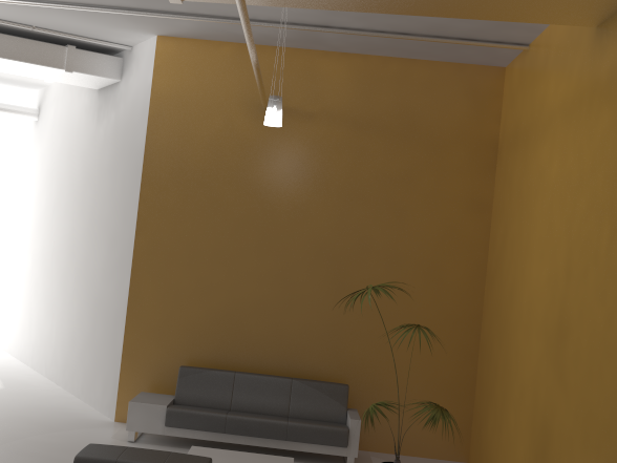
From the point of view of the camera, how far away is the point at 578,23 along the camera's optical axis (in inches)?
287

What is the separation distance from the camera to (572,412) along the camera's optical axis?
7.00 meters

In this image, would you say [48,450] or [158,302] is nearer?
[48,450]

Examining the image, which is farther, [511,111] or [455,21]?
[511,111]

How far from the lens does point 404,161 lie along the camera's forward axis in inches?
422

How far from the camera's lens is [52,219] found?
13892mm

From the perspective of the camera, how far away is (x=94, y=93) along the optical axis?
1269cm

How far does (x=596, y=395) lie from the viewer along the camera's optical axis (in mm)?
6500

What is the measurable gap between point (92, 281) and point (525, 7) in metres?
6.96

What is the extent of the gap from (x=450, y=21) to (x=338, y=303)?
3.43 metres

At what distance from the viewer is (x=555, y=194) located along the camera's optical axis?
8.07 m

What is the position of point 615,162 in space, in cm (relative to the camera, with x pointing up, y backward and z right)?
(48, -659, 212)

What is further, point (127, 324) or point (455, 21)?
point (127, 324)

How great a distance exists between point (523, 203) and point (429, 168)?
1704 mm

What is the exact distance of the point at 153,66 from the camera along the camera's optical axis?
35.2 ft

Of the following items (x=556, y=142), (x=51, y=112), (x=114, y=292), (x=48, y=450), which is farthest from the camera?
(x=51, y=112)

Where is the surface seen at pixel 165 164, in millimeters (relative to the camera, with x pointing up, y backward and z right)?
(779, -10703, -1662)

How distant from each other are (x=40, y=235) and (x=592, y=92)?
9658 mm

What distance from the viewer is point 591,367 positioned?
6.67 metres

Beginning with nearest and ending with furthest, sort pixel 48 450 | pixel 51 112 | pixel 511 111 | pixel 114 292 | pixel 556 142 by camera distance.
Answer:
pixel 556 142 → pixel 48 450 → pixel 511 111 → pixel 114 292 → pixel 51 112

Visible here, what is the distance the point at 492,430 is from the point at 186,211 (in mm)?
4116

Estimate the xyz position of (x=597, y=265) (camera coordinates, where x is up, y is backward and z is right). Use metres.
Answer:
(-0.24, -6.76, 2.05)

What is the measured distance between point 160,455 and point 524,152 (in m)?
4.69
